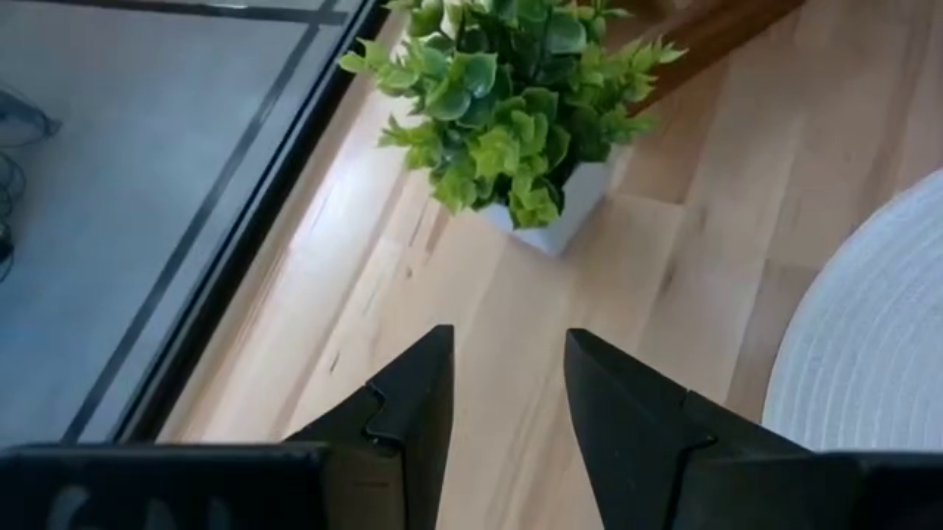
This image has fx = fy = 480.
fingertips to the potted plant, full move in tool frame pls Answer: 0.6 cm right, 5.8 cm up and 9.5 cm forward
